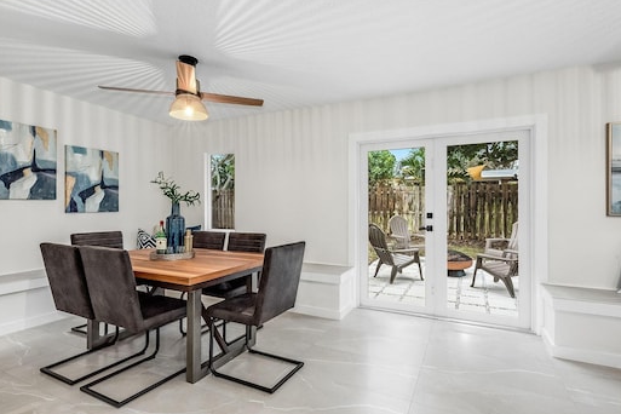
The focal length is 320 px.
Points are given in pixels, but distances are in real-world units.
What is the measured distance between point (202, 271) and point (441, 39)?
2.35 metres

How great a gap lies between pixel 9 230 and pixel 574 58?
534 cm

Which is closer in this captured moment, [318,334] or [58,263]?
[58,263]

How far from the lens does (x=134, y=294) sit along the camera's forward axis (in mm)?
1959

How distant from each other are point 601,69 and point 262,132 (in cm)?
348

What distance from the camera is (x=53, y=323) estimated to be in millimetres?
3247

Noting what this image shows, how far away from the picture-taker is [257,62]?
2724 mm

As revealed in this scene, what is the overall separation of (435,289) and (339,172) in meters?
1.66

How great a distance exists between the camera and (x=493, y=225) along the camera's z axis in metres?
3.13

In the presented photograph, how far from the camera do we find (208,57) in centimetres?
262

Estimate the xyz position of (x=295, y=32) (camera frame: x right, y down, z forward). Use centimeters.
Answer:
(-10, -123, 223)

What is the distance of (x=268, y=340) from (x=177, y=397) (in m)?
0.94

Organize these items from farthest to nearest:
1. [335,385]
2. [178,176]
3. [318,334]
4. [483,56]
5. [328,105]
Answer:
1. [178,176]
2. [328,105]
3. [318,334]
4. [483,56]
5. [335,385]

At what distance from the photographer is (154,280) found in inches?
85.2

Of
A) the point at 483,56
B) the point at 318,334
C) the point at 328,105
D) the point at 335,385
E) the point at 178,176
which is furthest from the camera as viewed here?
the point at 178,176

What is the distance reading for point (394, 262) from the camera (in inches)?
143

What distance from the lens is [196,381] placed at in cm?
218

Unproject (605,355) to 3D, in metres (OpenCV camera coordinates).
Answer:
(2.20, 1.10, 2.28)

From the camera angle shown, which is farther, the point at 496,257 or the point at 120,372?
the point at 496,257

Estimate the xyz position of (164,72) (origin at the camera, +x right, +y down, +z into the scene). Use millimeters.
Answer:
(-1324, -1226, 2939)

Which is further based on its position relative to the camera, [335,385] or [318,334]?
[318,334]

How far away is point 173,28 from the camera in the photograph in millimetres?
2186

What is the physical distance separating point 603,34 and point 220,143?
409cm
